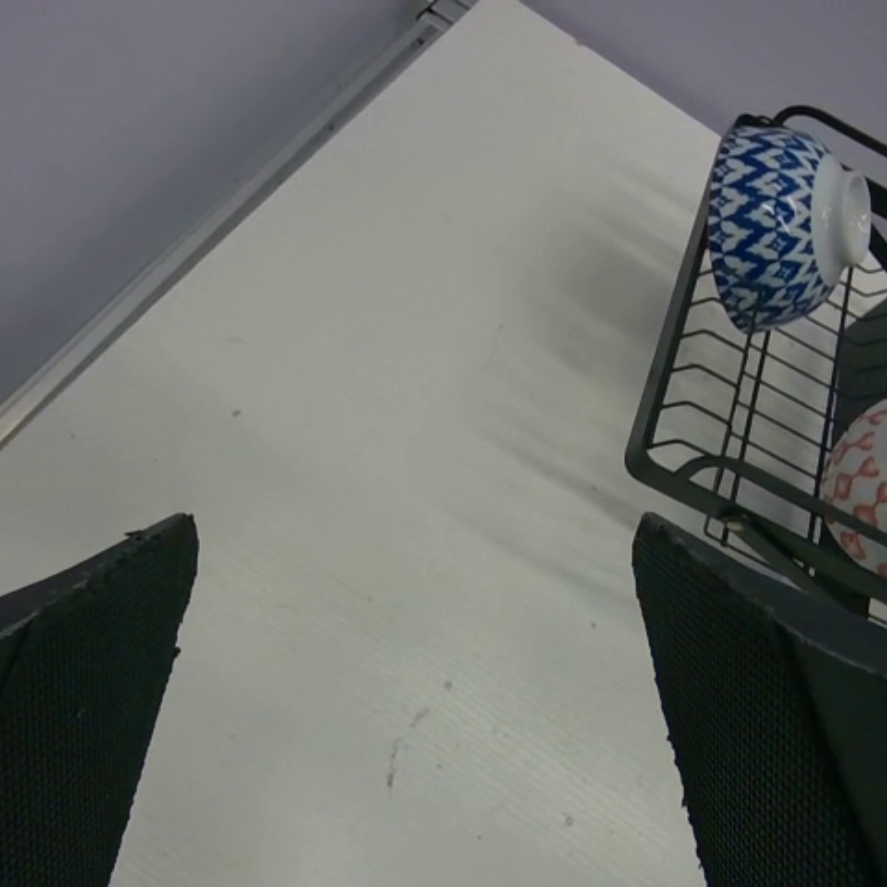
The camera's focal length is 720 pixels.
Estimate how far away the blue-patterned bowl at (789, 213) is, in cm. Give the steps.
Actual size ≈ 9.7 cm
Opposite edges: (789, 130), (789, 320)
Apparent size = 320 - 130 = 190 px
Distance from the camera = focal length × actual size / apparent size = 720 × 9.7 / 190 = 36.8 cm
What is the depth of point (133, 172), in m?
0.43
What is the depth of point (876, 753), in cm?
6.6
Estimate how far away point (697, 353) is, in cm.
51.4
